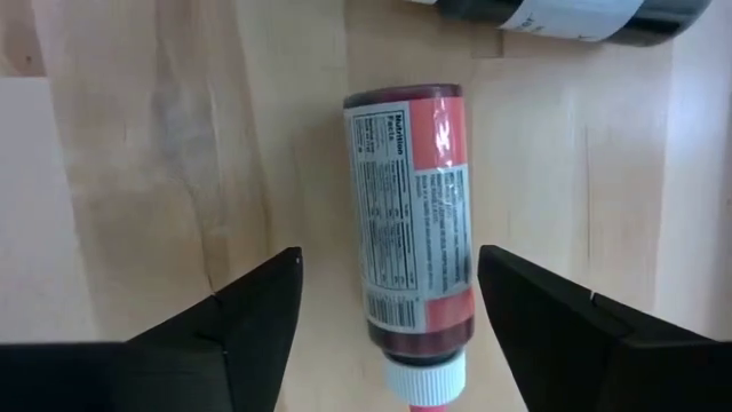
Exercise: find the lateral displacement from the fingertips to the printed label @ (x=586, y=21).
Probably 59 millimetres right.
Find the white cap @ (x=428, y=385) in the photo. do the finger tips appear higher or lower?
The finger tips are higher in the photo.
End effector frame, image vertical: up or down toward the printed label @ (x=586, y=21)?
Go up to aim at the printed label @ (x=586, y=21).
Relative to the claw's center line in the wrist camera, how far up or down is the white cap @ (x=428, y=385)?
It's 32 millimetres down.
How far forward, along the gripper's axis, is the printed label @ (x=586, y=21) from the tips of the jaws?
The printed label @ (x=586, y=21): 33 millimetres.
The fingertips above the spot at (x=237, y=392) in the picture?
Yes.
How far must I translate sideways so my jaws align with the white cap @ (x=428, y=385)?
Just about 8 millimetres right.
